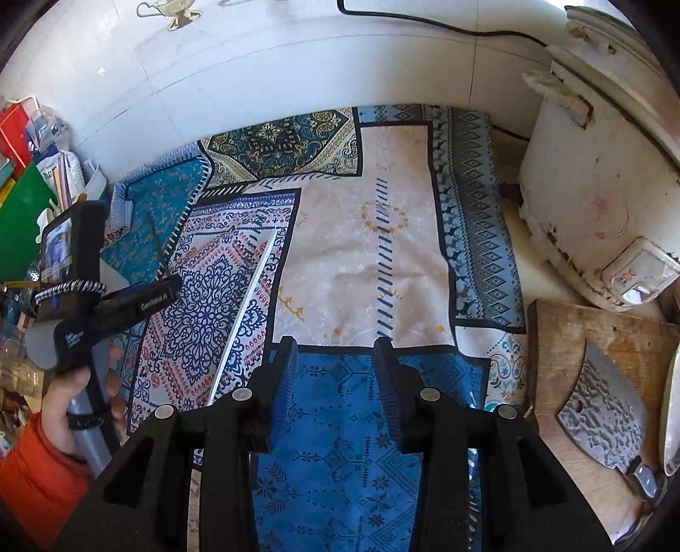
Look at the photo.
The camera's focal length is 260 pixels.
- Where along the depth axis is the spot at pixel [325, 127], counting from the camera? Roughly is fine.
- ~31 cm
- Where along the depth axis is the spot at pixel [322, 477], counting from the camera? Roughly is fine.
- ~17 cm
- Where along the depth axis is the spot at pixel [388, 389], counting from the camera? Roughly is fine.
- ~9 cm
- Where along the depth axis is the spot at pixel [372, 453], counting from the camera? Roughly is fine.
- ~17 cm
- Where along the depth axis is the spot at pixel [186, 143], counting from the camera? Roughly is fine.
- ~35 cm
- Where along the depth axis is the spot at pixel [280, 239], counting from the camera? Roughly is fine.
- ~28 cm
